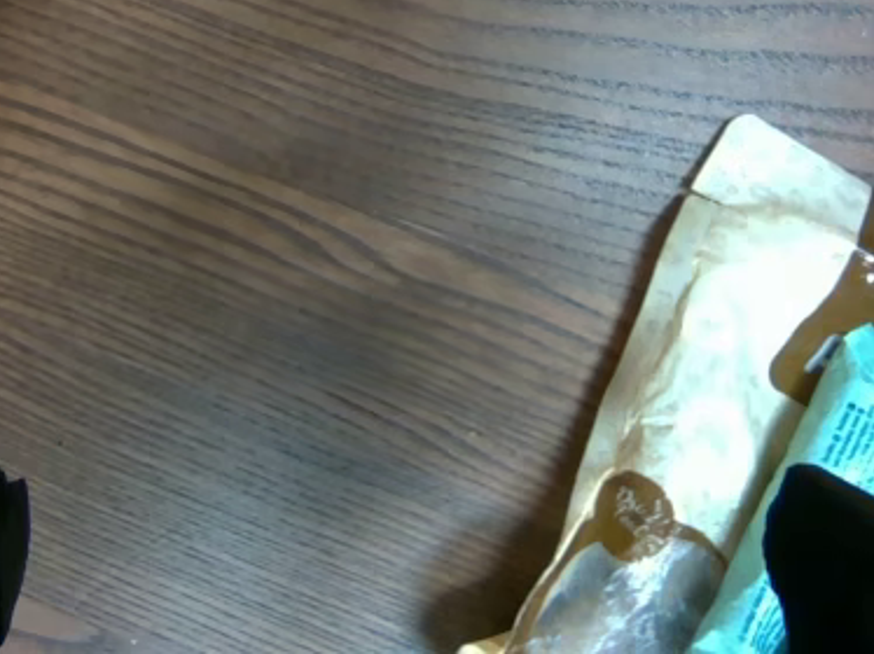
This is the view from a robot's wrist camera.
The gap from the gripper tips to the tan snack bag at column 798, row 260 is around 16.0 centimetres.
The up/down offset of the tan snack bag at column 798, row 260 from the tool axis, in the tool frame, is 2.3 centimetres down.
